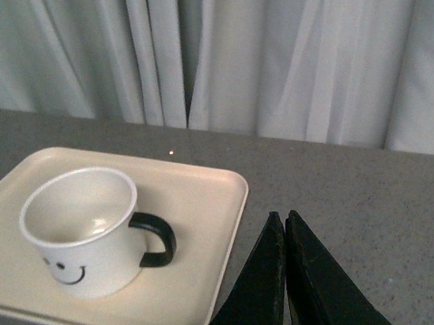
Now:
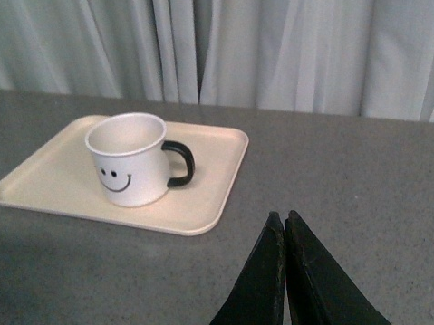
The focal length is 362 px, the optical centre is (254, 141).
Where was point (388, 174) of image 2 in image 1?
[429, 238]
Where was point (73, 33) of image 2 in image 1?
[31, 41]
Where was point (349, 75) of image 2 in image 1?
[373, 99]
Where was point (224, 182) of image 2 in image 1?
[217, 252]
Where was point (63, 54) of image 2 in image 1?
[21, 65]
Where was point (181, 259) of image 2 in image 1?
out of view
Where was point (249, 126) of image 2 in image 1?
[249, 162]
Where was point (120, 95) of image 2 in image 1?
[91, 115]
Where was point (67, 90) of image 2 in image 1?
[28, 107]
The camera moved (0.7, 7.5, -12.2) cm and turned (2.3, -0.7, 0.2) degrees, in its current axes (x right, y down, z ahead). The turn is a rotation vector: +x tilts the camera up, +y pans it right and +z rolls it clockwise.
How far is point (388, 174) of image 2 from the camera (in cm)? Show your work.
In image 1: (429, 238)
Lens distortion: small
Without the rotation = (429, 238) rotated by (-2.3, 0.7, -0.2) degrees = (437, 254)
Disparity in y = 254 - 174 = 80 px
Pixels from centre = 254 - 141 = 113 px
Depth = (focal length * move down - pixels from centre * move ahead) / disparity = (362 * 7.5 - 113 * (-12.2)) / 80 = (2715 - (-1378.6)) / 80 = 4093.6 / 80 = 51.2 cm
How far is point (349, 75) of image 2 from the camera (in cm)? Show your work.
In image 1: (373, 99)
Lens distortion: small
Without the rotation = (373, 99) rotated by (-2.3, 0.7, -0.2) degrees = (377, 113)
Disparity in y = 113 - 75 = 38 px
Pixels from centre = 113 - 141 = -28 px
Depth = (focal length * move down - pixels from centre * move ahead) / disparity = (362 * 7.5 - (-28) * (-12.2)) / 38 = (2715 - 341.6) / 38 = 2373.4 / 38 = 62.5 cm
